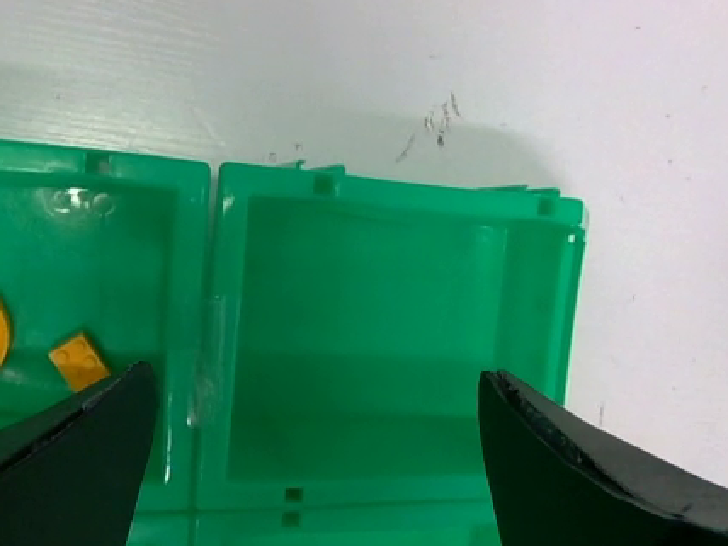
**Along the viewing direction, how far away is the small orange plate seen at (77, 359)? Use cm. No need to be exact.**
Approx. 27 centimetres

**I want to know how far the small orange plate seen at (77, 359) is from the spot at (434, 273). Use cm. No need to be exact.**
Approx. 17 centimetres

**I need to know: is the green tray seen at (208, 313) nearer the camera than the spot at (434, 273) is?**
Yep

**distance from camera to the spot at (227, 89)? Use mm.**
Approx. 290 millimetres

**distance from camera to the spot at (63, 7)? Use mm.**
Approx. 266 millimetres

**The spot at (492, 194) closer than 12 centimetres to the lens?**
Nope

